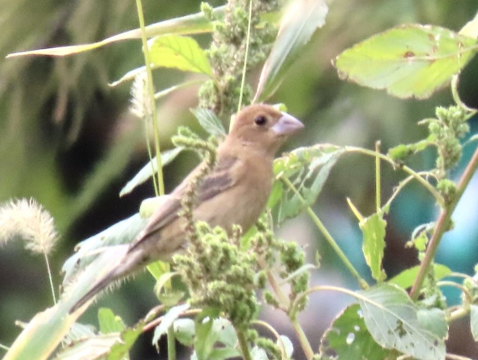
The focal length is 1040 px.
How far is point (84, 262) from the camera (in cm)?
44.6
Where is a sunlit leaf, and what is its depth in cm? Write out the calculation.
Location: (151, 31)
Endpoints: (8, 55), (223, 15)
Apparent size = sqrt((223 - 8)^2 + (55 - 15)^2) = 219 px
Actual size: about 10.2 cm
Depth = focal length * actual size / apparent size = 1040 * 10.2 / 219 = 48.4 cm
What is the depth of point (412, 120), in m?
0.688
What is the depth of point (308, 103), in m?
0.709
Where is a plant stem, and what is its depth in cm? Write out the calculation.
Location: (327, 236)
Endpoints: (283, 176), (365, 287)
Apparent size = sqrt((365 - 283)^2 + (287 - 176)^2) = 138 px
Actual size: about 5.8 cm
Depth = focal length * actual size / apparent size = 1040 * 5.8 / 138 = 43.7 cm
